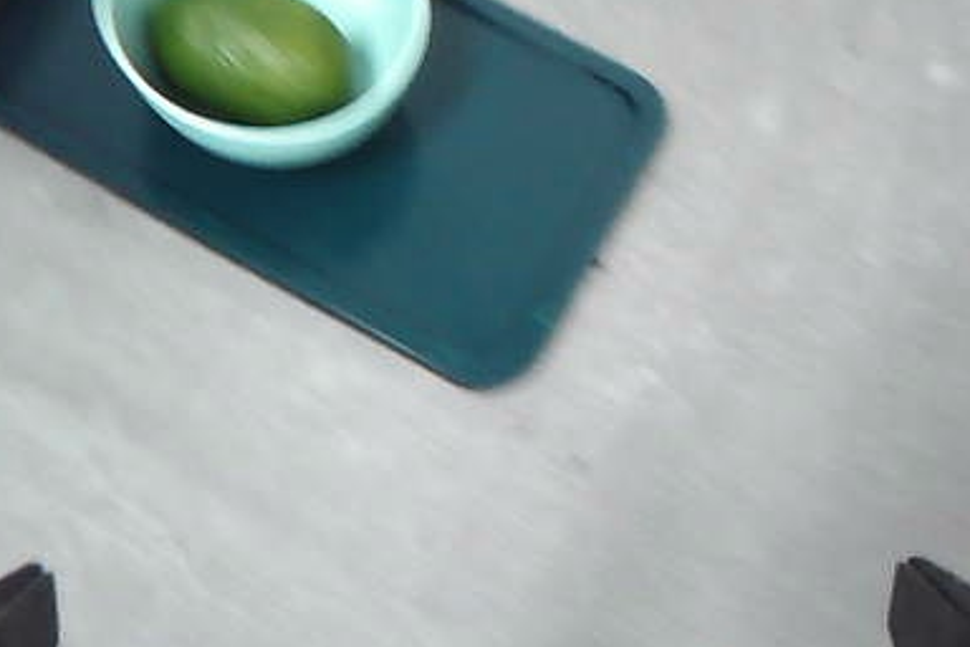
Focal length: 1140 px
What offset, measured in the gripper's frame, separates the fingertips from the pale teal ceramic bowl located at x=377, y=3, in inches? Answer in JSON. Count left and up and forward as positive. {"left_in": 1.5, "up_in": 1.1, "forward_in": 14.5}
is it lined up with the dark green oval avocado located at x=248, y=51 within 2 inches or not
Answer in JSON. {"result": false}
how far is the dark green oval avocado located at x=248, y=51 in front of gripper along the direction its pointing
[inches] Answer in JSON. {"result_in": 13.0}
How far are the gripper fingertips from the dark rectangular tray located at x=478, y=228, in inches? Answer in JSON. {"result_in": 13.8}
